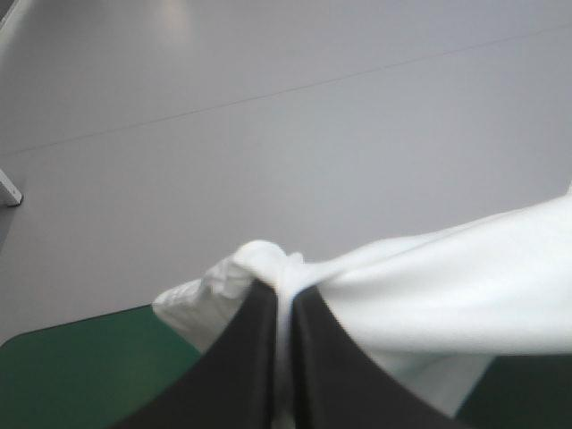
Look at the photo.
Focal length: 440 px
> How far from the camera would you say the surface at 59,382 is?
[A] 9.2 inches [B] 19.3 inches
B
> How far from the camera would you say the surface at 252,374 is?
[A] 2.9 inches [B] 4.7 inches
A
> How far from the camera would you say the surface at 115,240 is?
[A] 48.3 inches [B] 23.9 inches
B
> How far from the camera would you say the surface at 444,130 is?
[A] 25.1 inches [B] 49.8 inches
A
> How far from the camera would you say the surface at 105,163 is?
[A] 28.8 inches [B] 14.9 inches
A
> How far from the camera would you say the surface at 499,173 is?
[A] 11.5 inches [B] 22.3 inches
B
